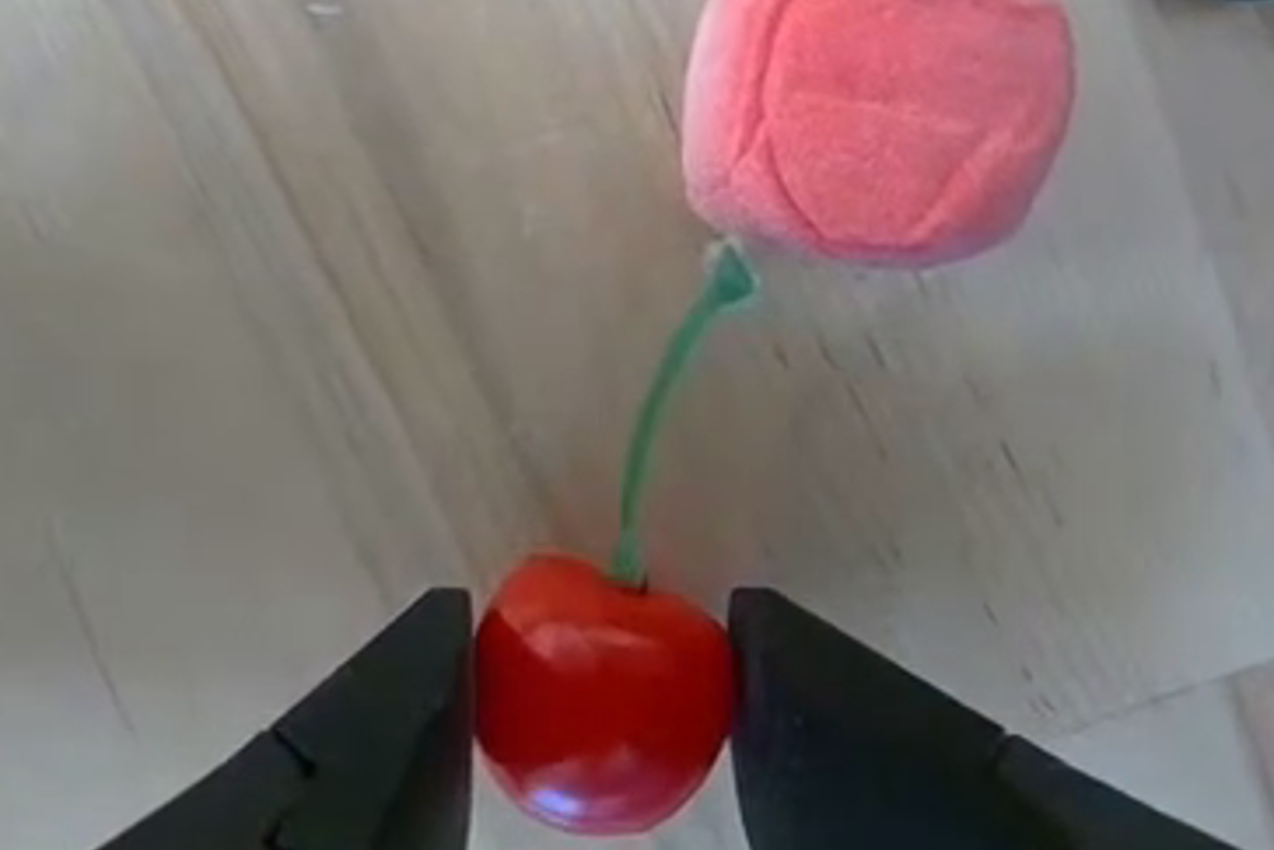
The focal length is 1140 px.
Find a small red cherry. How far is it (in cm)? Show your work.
Position in the image: (603, 655)
Edges: (549, 823), (638, 588)
Size in pixels = sqrt((638 - 549)^2 + (823 - 588)^2) = 251 px
Actual size ≈ 2.3 cm
Depth = focal length * actual size / size in pixels = 1140 * 2.3 / 251 = 10.4 cm
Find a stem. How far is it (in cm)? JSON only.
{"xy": [729, 285], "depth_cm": 10.7}
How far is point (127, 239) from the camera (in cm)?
10.8
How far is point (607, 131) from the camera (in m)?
0.104
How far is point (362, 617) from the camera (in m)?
0.116
